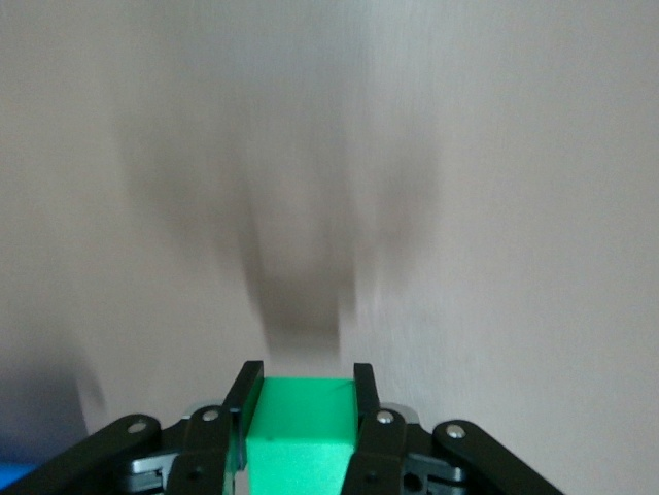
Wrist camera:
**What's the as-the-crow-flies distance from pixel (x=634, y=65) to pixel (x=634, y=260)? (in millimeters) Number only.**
76

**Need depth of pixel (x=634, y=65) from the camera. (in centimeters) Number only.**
14.8

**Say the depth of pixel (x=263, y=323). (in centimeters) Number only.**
17.7

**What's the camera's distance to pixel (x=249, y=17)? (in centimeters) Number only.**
15.1

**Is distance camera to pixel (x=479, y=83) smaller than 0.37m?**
yes

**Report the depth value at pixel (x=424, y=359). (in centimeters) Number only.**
17.7

